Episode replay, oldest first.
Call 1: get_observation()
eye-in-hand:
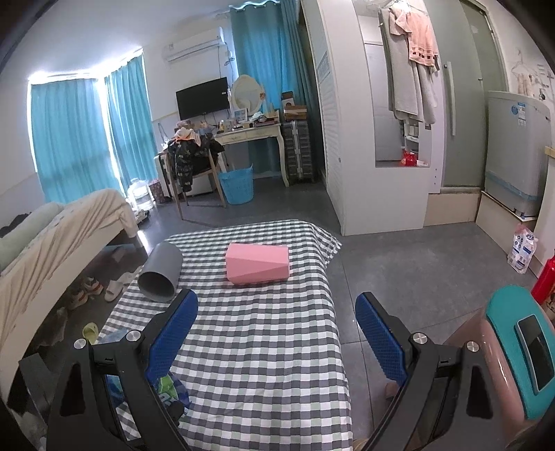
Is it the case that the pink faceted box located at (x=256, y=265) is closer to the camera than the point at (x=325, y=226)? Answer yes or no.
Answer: Yes.
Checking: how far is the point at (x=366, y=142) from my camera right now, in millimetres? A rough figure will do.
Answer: 1025
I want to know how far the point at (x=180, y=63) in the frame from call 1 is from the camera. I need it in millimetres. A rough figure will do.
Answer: 2018
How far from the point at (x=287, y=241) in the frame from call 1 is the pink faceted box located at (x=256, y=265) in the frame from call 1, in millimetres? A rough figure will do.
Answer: 136
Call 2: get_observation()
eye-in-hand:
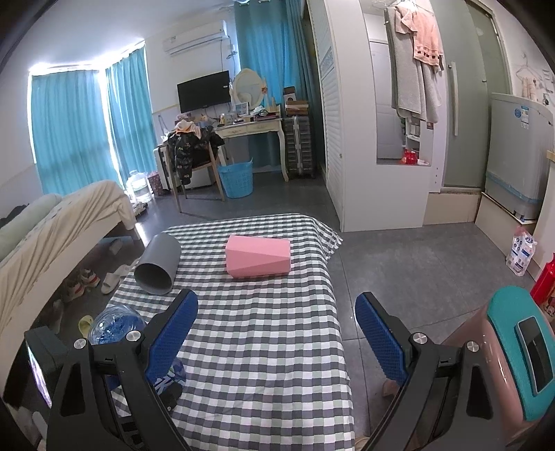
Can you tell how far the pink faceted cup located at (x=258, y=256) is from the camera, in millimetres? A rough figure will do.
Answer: 316
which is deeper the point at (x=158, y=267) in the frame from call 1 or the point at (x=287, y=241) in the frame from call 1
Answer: point at (x=287, y=241) in the frame from call 1
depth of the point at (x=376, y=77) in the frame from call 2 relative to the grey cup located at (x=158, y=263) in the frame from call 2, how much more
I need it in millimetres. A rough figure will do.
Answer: 540
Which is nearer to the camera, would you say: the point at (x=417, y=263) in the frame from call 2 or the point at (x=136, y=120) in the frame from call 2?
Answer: point at (x=417, y=263) in the frame from call 2
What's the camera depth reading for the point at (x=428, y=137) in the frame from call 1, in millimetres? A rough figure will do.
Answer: 961
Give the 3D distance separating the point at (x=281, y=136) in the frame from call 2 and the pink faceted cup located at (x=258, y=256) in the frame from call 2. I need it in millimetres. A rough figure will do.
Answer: 2065
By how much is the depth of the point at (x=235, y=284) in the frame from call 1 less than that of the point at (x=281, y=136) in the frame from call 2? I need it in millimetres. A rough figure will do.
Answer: 1739
